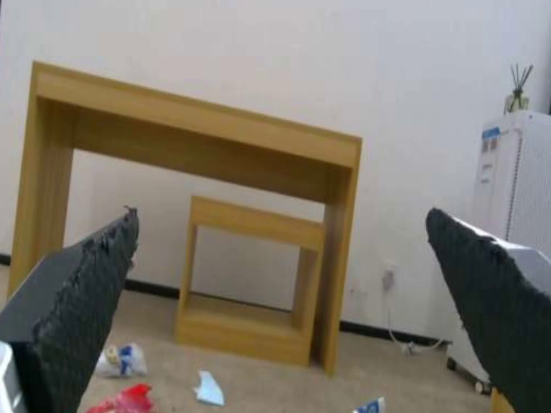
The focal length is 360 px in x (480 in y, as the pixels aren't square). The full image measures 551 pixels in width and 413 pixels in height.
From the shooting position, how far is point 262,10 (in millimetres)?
2017

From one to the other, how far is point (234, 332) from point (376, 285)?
3.496 ft

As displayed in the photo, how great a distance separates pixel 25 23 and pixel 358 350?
2.23 metres

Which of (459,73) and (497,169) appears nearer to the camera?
(497,169)

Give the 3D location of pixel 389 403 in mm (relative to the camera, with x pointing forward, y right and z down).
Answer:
(1343, 431, 564)

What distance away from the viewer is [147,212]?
1961 mm

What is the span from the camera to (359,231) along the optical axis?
7.026 feet

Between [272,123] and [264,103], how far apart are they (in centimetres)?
62.8

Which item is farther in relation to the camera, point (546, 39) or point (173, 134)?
point (546, 39)

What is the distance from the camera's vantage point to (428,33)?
216.6 cm

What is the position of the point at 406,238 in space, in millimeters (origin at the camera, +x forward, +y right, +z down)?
(2183, 792, 149)

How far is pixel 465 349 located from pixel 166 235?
164.2 cm

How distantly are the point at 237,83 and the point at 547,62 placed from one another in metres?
1.93

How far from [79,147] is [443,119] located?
203.8 cm

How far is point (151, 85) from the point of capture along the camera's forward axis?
6.387ft

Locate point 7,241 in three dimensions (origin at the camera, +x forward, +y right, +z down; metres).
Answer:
(1.838, -1.480, 0.144)

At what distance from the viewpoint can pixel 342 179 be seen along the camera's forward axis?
5.128ft

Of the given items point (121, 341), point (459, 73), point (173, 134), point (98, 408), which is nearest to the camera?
point (98, 408)

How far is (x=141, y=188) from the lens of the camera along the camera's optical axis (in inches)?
77.27

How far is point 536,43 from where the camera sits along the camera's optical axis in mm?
2275

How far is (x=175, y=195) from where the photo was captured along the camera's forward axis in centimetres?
198.9

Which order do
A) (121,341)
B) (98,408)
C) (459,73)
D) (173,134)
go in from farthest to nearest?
(459,73)
(173,134)
(121,341)
(98,408)
